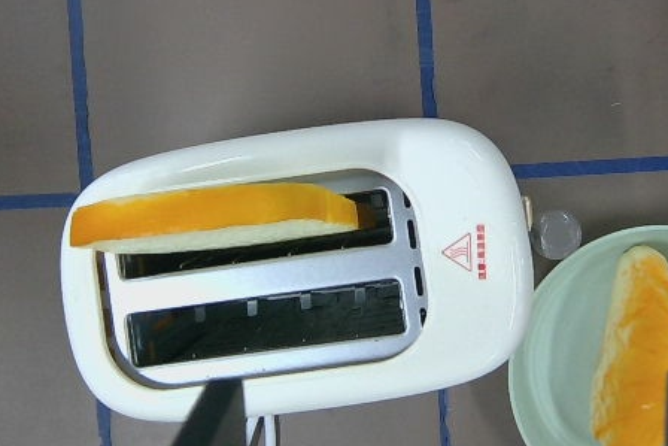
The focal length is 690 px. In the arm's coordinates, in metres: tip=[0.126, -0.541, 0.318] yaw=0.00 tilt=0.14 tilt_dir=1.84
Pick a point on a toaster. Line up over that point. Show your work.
Toaster: at (407, 303)
Going straight down, the gripper lands at: (440, 272)
Gap right in the picture ~ -0.015 m
Gap up in the picture ~ -0.015 m
Picture right, in the arm's axes = (cos(yaw), sin(yaw)) = (cos(0.00), sin(0.00)) = (1.000, 0.000)
Picture up, in the arm's axes = (-sin(yaw), cos(yaw)) = (0.000, 1.000)
Move = gap right * picture right + gap up * picture up = -0.015 * (1.000, 0.000) + (-0.015) * (0.000, 1.000) = (-0.015, -0.015) m
Target = tip + move = (0.126, -0.541) + (-0.015, -0.015) = (0.111, -0.556) m
Distance to move = sqrt((-0.015)**2 + (-0.015)**2) = 0.021 m
Lined up already (within 0.02 m)? 0.021 >= 0.02, so no
